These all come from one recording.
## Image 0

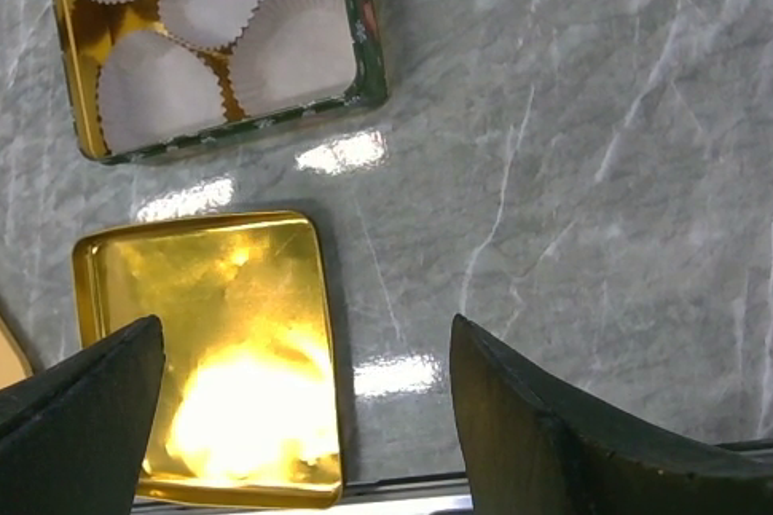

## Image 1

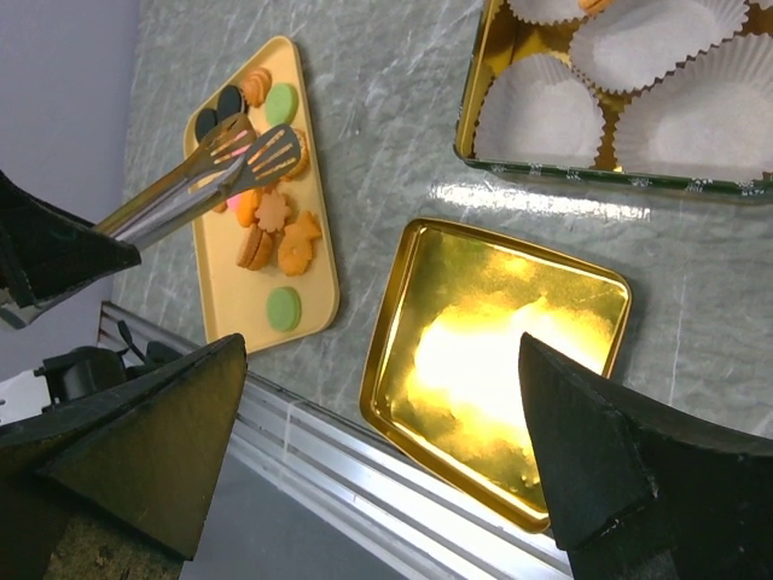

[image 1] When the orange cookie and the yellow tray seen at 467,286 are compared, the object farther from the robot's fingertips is the orange cookie.
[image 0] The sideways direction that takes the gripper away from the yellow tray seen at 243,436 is right.
